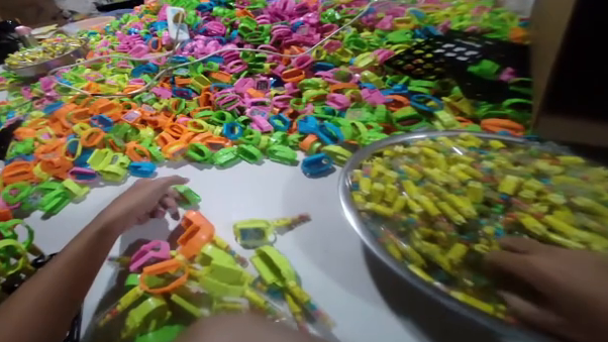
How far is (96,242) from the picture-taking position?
1.185 feet

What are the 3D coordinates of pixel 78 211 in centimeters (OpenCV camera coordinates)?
(-42.1, 11.4, 56.4)

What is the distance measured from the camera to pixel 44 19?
3.15m

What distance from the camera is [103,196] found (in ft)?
1.94

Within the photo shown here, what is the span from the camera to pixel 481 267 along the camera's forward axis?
0.44m

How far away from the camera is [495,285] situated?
43.6 centimetres

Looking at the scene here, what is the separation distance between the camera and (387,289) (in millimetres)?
484

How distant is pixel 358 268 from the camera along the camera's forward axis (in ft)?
1.69

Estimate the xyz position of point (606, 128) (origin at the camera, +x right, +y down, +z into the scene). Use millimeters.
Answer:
(359, -86, 519)

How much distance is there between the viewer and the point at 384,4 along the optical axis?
92.2 cm

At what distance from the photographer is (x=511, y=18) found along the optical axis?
981 mm

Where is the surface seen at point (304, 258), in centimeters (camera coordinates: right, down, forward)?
(-1.1, 14.8, 51.1)
